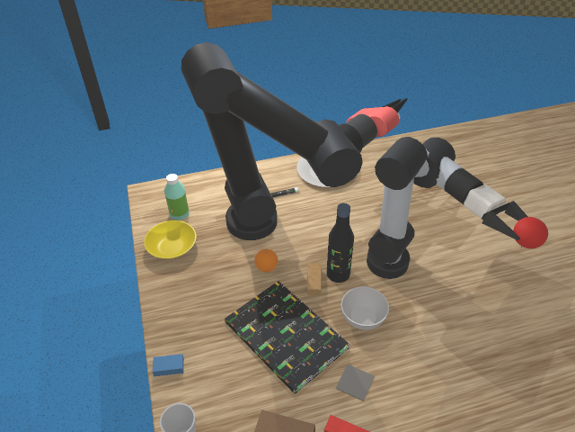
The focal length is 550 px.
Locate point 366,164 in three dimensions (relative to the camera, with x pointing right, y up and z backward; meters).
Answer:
(0.244, 0.160, -1.693)

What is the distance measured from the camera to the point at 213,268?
1402mm

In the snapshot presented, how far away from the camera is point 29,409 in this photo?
1.822 metres

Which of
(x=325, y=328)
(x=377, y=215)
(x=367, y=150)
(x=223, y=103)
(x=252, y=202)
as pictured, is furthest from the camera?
(x=367, y=150)

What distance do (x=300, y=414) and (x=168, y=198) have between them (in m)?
0.672

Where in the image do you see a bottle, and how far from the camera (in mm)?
(176,198), 1471 mm

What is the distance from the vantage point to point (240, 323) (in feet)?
4.153

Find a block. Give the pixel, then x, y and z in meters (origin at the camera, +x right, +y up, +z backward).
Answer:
[168,364], at (-0.258, -0.323, -1.184)

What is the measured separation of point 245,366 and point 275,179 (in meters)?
0.629

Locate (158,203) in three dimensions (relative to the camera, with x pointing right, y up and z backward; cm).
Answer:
(-37.2, 3.5, -157.7)

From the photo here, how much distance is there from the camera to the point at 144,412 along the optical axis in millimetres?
1811

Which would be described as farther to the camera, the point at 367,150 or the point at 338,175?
the point at 367,150

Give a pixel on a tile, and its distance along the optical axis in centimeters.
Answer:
[355,382], 116.9 centimeters

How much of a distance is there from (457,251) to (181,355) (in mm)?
751

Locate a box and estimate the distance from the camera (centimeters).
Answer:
(314, 279), 134.2 centimeters

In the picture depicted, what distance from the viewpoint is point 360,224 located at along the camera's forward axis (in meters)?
1.508

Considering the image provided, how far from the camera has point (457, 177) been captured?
45.78 inches

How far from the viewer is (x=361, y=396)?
1.147m

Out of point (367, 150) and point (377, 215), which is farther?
point (367, 150)

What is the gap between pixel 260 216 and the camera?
1427mm

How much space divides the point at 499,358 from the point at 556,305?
0.225 meters
